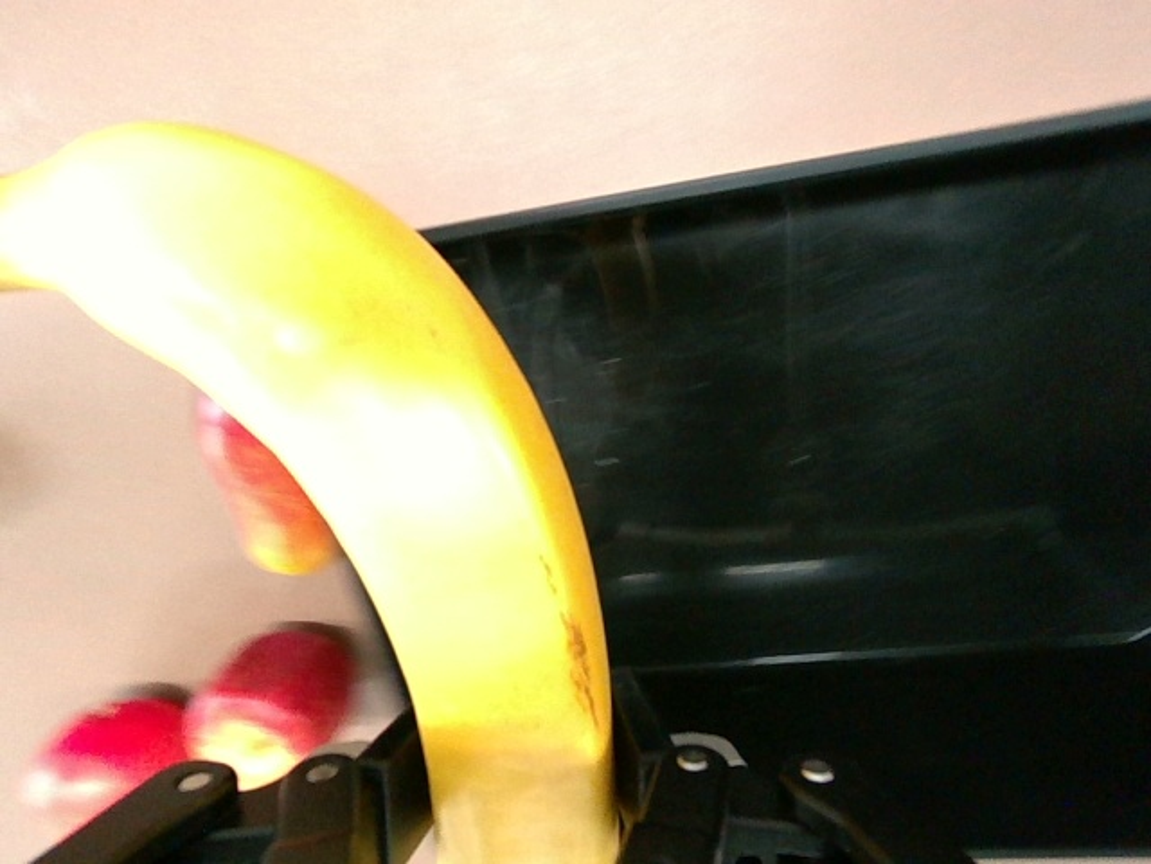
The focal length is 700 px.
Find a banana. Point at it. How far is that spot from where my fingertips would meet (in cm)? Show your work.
Where the fingertips would meet: pixel (537, 703), depth ≈ 16.4 cm
Banana: pixel (416, 504), depth ≈ 9.4 cm
Ahead = object depth - fingertip depth = 9.4 - 16.4 = -7.0 cm
Right of the fingertips ≈ -1.2 cm
Down from the fingertips ≈ -5.3 cm
Straight-line distance = √(ahead² + right² + down²) = √((-7.0)² + (-1.2)² + (-5.3)²) = 8.9 cm
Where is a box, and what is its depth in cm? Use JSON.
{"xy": [864, 416], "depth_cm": 28.7}
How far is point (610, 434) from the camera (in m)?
0.304
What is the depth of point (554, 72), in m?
0.254
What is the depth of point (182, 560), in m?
0.360
